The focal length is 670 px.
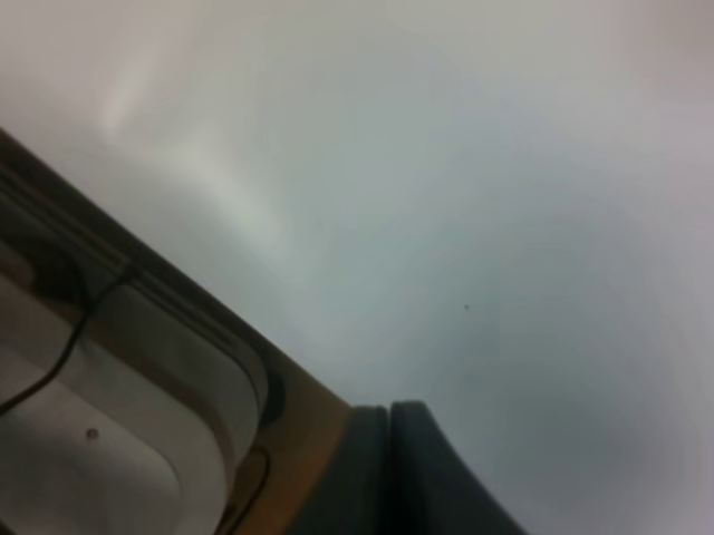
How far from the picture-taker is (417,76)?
0.260 metres

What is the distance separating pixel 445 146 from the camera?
0.262 m

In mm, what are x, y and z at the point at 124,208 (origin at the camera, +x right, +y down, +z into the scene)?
(-92, -25, 270)

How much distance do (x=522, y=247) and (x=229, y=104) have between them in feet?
0.423

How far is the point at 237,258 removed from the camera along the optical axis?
0.268 meters

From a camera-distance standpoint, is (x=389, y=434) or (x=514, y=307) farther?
(x=514, y=307)

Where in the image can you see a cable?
(75, 336)

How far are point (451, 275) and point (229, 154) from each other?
101 millimetres

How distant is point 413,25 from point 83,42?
0.422 feet

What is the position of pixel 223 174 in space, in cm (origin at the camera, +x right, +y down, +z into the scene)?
(-5.2, -3.9, 26.7)

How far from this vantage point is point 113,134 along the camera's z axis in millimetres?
267

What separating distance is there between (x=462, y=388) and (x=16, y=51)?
22.1cm

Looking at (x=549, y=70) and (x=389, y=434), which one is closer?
(x=389, y=434)

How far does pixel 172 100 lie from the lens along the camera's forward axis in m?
0.266

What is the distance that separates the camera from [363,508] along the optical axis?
0.083 m

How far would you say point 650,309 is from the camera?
10.68 inches

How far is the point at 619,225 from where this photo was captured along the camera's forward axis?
0.878 ft
